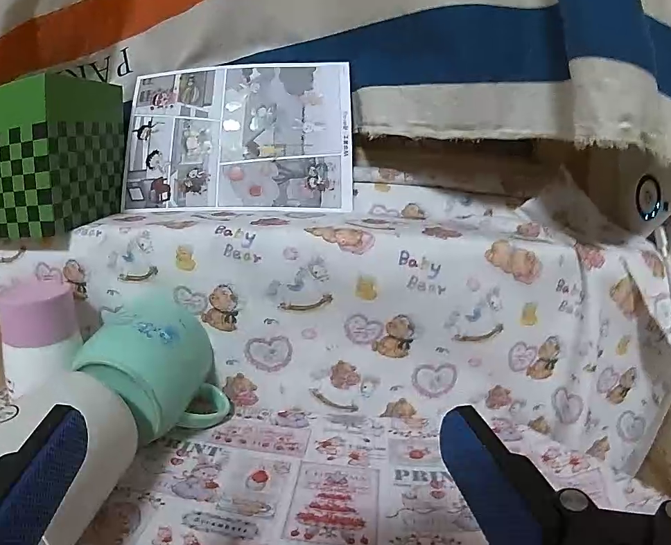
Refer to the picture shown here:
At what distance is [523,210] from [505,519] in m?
0.340

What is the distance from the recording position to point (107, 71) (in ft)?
1.273

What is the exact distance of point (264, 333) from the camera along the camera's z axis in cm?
31.7

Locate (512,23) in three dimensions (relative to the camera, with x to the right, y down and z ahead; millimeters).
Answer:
(151, -197, 279)

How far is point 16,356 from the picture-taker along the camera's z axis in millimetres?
241

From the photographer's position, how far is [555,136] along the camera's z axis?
30.1 cm

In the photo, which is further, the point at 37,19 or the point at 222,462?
the point at 37,19

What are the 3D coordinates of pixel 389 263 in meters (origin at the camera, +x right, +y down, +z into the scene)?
(0.038, -0.006, 0.296)

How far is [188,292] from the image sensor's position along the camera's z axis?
307mm

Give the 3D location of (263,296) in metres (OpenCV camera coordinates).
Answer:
(-0.052, 0.018, 0.308)

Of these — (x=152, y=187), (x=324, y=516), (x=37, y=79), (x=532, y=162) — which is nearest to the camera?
(x=324, y=516)

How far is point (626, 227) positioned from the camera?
1.143ft

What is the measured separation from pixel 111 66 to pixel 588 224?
53.2cm

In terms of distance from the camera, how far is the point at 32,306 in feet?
0.787

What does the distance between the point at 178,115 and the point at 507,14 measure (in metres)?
0.324

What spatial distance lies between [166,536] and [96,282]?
0.211m

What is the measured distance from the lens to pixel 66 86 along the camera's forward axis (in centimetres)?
27.0

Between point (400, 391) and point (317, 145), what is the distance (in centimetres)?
23.6

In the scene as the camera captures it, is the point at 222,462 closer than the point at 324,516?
No

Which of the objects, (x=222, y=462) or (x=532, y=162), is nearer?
(x=222, y=462)

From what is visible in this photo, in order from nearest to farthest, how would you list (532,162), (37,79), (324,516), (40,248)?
(324,516), (37,79), (40,248), (532,162)

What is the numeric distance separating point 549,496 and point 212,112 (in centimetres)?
41.4

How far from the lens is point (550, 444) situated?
0.293 m
